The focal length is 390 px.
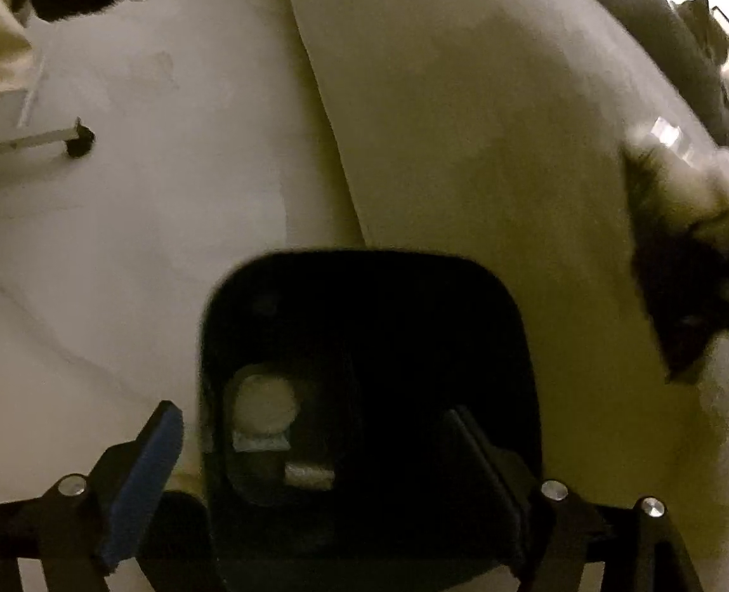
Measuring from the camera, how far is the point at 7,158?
400mm

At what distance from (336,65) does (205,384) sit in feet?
1.616

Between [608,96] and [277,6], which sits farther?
[277,6]

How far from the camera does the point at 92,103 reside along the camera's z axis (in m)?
0.488

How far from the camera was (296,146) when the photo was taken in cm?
59.4

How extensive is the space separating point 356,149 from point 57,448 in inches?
20.80

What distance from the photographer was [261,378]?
419 mm

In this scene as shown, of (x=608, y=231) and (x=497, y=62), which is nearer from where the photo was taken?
(x=608, y=231)

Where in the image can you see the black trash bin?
(498, 297)

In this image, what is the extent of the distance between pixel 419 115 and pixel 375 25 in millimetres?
168

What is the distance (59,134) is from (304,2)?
0.493m

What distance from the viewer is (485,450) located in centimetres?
9.0

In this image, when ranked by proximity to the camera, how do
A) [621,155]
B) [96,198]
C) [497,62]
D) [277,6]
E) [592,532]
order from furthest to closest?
1. [277,6]
2. [96,198]
3. [497,62]
4. [621,155]
5. [592,532]

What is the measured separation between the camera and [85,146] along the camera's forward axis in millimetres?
451

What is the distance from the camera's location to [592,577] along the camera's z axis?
0.170m

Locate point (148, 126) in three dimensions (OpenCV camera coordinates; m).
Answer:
(-0.336, -0.277, 0.514)

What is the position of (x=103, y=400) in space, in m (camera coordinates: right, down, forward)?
(-0.308, 0.126, 0.378)

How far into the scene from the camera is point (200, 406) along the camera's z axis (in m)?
0.176

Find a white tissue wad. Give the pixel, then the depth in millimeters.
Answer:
(264, 408), 417 millimeters
